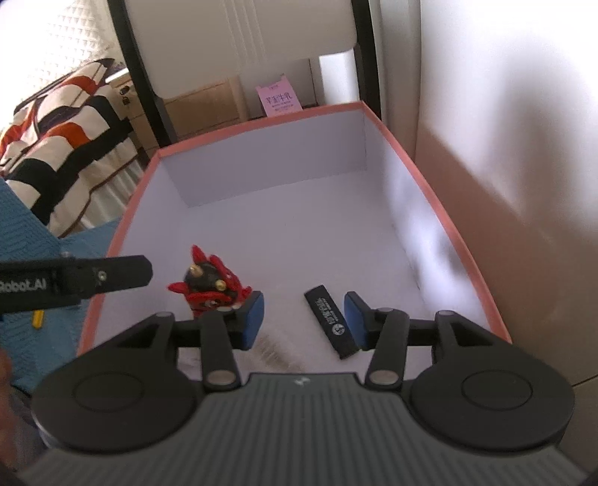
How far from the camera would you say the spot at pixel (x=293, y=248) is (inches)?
13.0 in
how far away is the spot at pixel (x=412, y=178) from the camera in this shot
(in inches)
8.9 in
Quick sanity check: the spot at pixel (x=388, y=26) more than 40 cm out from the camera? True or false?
False
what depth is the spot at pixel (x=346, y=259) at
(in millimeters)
305 mm
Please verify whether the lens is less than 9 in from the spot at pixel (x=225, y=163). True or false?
False
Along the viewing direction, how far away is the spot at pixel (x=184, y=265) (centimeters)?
33.7 cm
